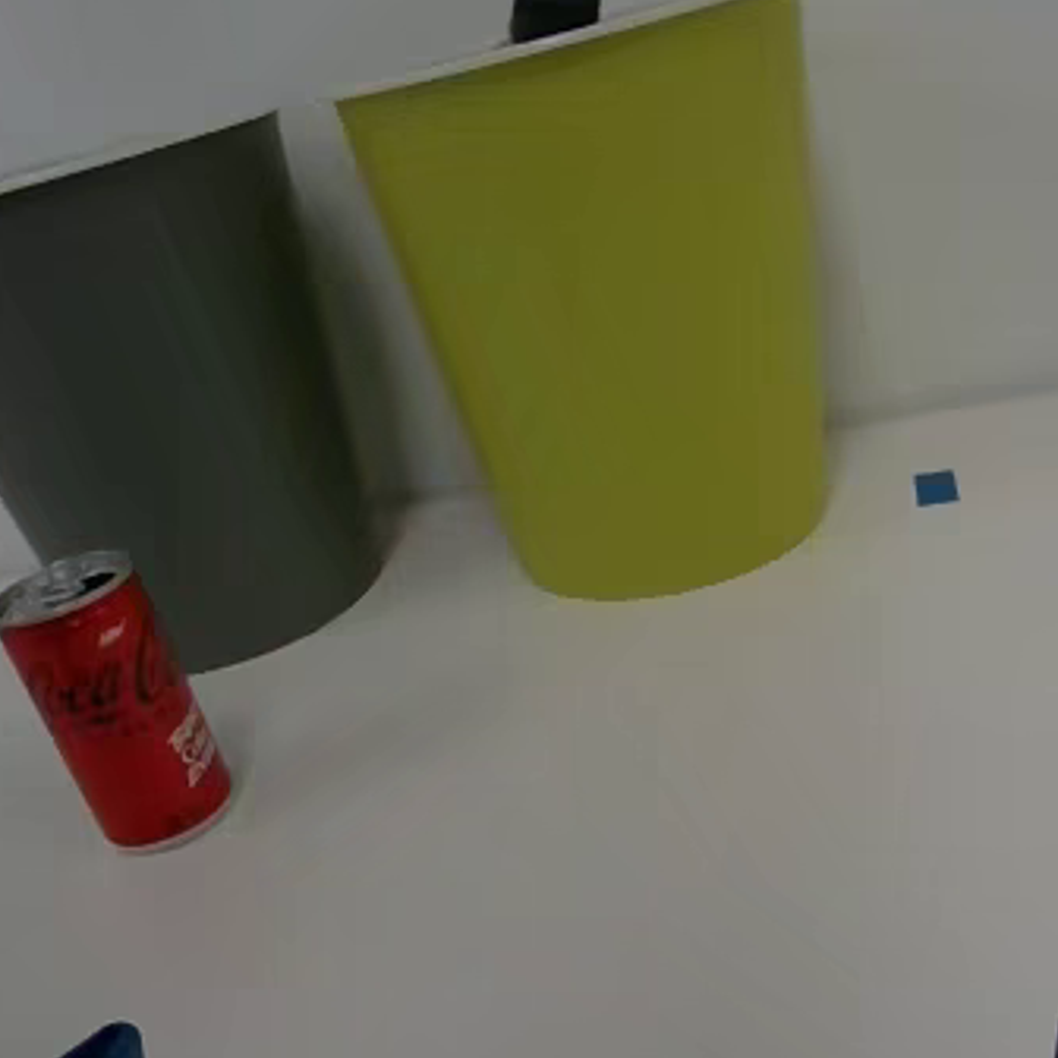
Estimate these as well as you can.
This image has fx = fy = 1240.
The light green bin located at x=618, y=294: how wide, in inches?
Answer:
~6.7in
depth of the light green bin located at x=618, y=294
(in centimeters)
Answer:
~48.0cm
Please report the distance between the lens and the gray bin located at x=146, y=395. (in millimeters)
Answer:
~527mm
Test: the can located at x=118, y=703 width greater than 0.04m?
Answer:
yes
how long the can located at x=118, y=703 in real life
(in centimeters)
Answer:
~11.1cm
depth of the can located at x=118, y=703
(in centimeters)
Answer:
~43.8cm
